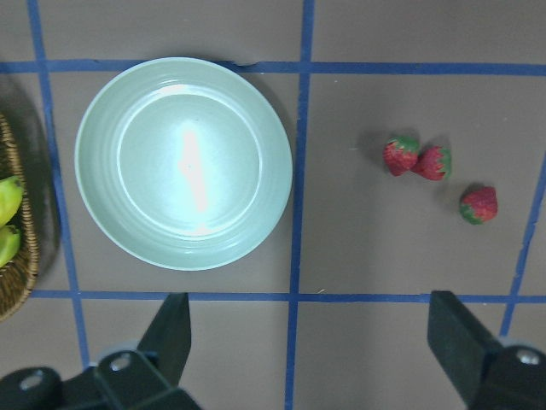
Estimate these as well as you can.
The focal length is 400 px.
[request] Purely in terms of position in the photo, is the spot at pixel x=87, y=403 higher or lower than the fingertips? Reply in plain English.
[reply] In the photo, the spot at pixel x=87, y=403 appears lower than the fingertips.
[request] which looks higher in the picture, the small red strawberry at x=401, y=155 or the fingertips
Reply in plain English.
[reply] In the picture, the small red strawberry at x=401, y=155 appears higher than the fingertips.
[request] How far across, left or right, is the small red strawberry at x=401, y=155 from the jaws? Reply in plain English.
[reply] The lateral offset of the small red strawberry at x=401, y=155 from the gripper fingertips is 4 in right.
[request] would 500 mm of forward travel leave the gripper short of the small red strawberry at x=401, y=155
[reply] Nope
